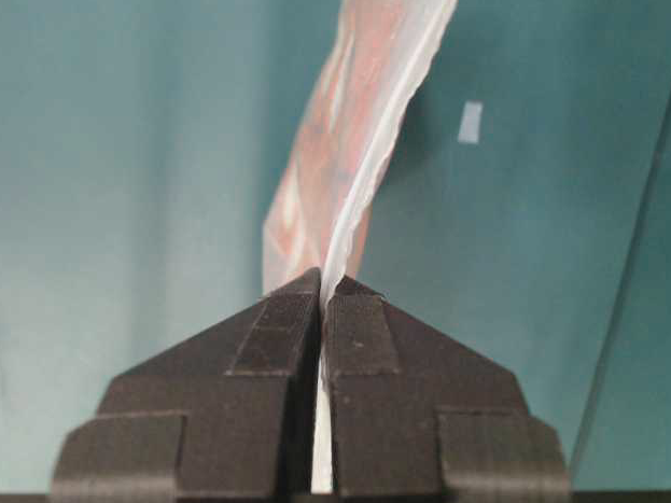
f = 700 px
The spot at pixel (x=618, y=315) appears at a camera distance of 13.7 inches.
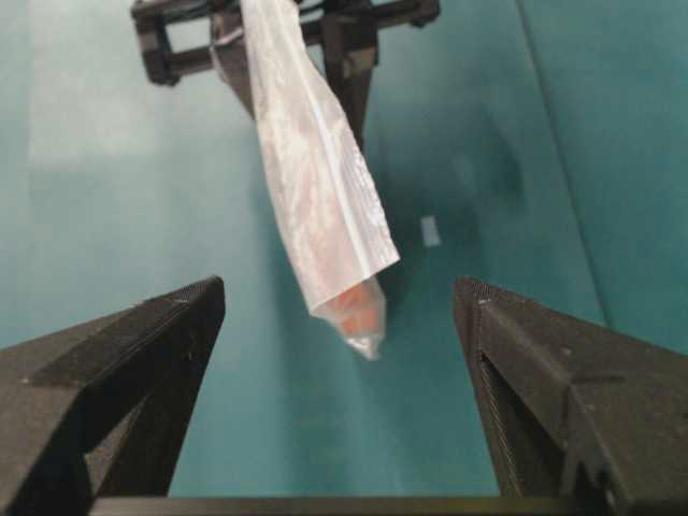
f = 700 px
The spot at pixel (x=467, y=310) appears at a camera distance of 5.5 inches.
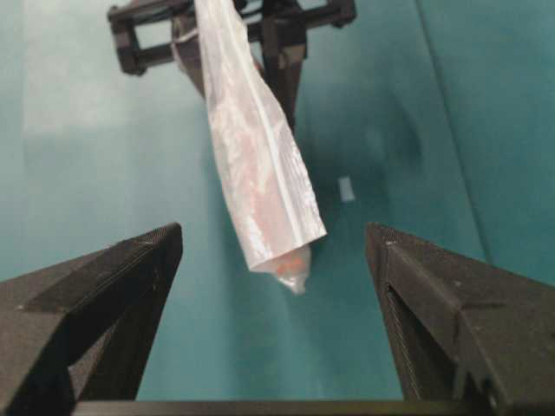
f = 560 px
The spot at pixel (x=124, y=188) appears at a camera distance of 17.1 inches.
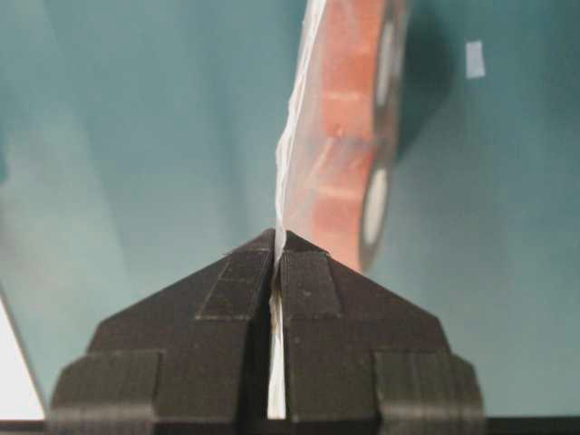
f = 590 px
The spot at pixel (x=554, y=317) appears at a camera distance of 13.8 inches.
